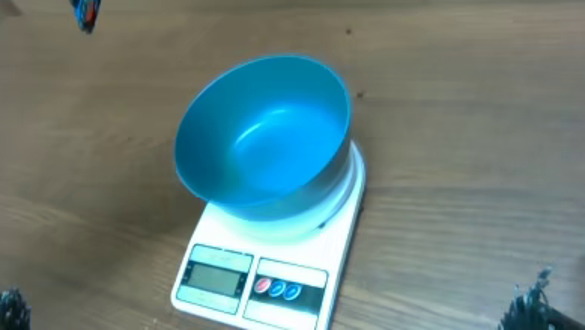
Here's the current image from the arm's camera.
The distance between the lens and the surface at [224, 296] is 43.1 centimeters.
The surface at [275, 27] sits 67.3 centimeters from the camera.
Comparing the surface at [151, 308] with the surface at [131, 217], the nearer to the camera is the surface at [151, 308].
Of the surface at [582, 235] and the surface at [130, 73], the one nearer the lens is the surface at [582, 235].
